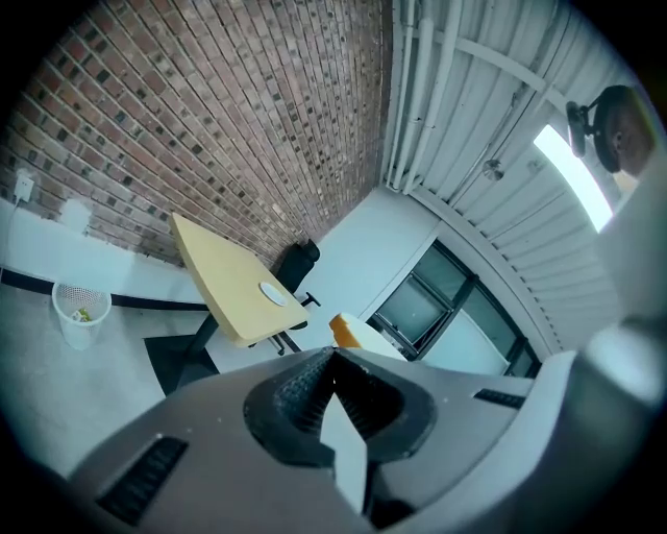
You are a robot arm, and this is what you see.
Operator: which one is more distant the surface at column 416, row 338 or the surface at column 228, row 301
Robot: surface at column 416, row 338
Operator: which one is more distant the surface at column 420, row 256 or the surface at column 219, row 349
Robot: surface at column 420, row 256
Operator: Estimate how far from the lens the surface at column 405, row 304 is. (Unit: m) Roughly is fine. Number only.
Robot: 2.2
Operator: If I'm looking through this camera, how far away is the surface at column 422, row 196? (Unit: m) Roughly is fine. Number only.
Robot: 2.1
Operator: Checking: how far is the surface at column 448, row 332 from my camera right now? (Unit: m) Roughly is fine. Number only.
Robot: 2.0
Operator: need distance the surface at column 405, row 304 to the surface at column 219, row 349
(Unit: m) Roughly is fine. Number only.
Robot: 2.4
